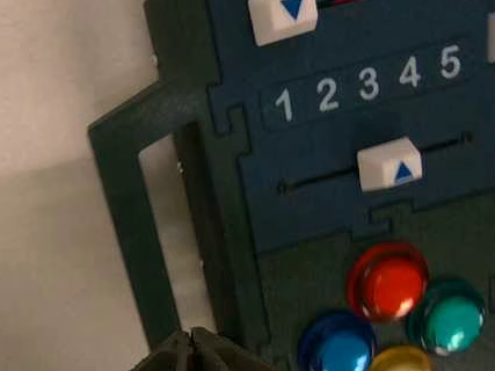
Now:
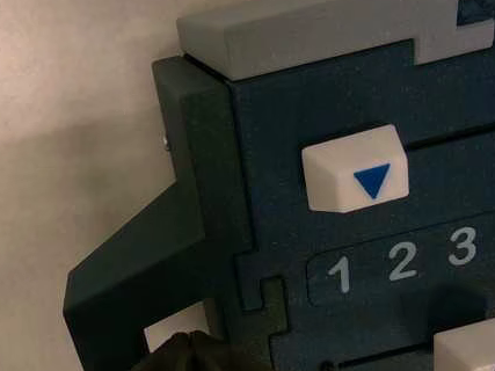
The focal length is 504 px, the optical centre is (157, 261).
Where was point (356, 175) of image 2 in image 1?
[282, 2]
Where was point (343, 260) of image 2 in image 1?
[285, 92]
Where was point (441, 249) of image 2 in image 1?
[353, 85]
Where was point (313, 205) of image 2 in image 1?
[258, 41]
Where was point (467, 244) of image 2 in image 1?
[371, 81]
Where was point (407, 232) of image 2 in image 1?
[328, 70]
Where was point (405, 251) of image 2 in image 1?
[328, 86]
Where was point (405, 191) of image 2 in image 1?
[315, 18]
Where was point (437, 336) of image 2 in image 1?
[359, 154]
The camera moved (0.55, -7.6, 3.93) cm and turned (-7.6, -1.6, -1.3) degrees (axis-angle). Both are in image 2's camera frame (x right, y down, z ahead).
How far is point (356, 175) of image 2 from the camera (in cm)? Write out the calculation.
Same point in image 1: (282, 2)
Lens distortion: small
Without the rotation = (282, 2) rotated by (7.6, 1.6, 1.3) degrees = (315, -88)
Shift in y = -88 - 175 = -263 px
Pixels from centre = -88 - 261 = -349 px
Depth = (focal length × move down - pixels from centre × move ahead) / shift = (504 × (-7.6) - (-349) × 3.93) / (-263) = (-3830.4 - (-1371.57)) / (-263) = -2458.83 / (-263) = 9.3 cm
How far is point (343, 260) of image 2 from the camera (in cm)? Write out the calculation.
Same point in image 1: (285, 92)
Lens distortion: small
Without the rotation = (285, 92) rotated by (7.6, 1.6, 1.3) degrees = (313, 15)
Shift in y = 15 - 260 = -245 px
Pixels from centre = 15 - 261 = -246 px
Depth = (focal length × move down - pixels from centre × move ahead) / shift = (504 × (-7.6) - (-246) × 3.93) / (-245) = (-3830.4 - (-966.78)) / (-245) = -2863.62 / (-245) = 11.7 cm
